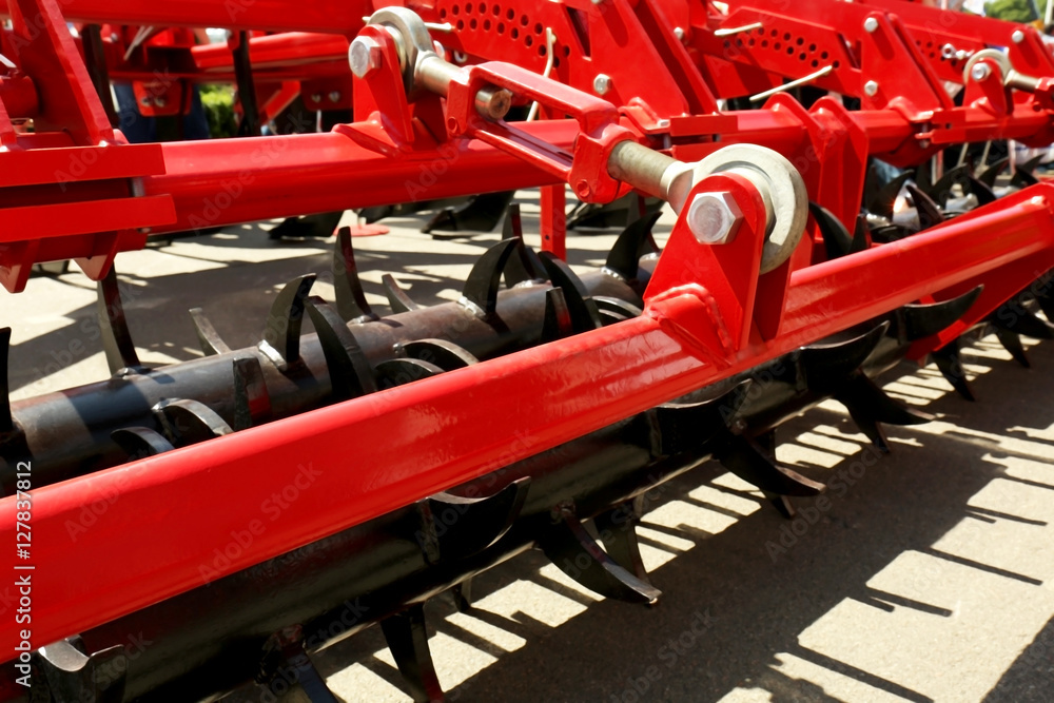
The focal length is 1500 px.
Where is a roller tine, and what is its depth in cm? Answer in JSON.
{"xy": [467, 522], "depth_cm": 165.8}
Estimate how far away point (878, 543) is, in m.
2.25
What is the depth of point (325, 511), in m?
1.34
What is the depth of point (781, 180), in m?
1.47
